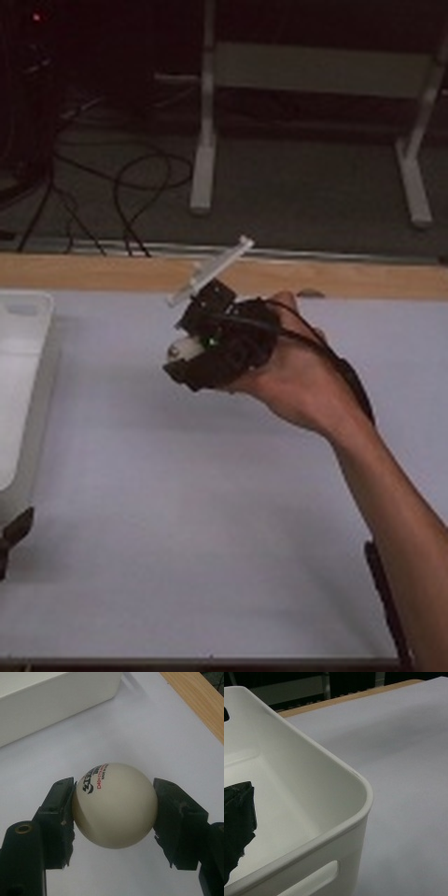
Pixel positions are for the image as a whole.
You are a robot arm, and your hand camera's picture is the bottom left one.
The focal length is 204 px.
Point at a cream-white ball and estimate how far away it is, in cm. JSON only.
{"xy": [115, 806], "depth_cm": 8.0}
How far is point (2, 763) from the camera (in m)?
0.298
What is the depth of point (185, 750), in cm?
32.4
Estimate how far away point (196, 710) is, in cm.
37.3
